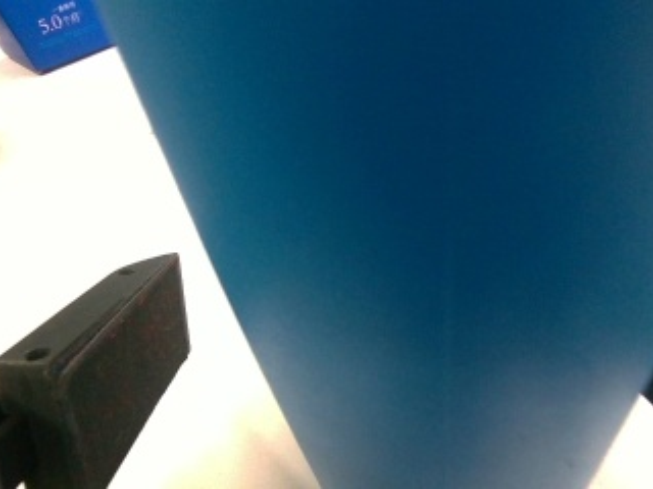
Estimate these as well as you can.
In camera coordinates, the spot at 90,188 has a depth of 23 centimeters.
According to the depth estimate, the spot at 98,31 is 39 centimeters from the camera.
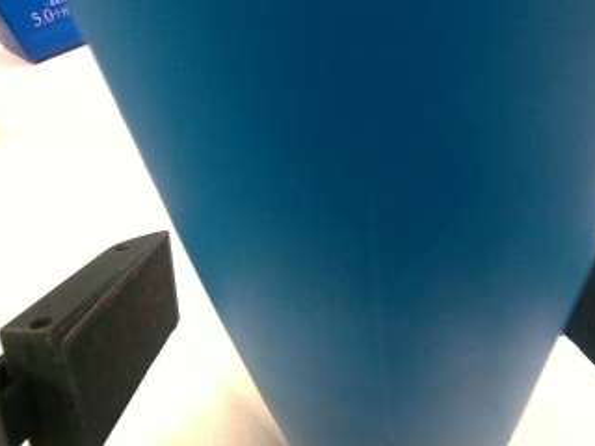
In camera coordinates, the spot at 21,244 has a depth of 20 centimeters.
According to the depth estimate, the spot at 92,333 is 6 centimeters from the camera.
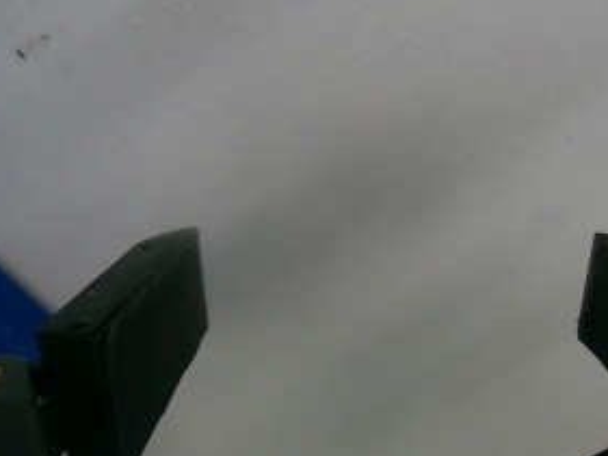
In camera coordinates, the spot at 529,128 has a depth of 13 centimeters.
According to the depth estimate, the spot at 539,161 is 13 centimeters from the camera.
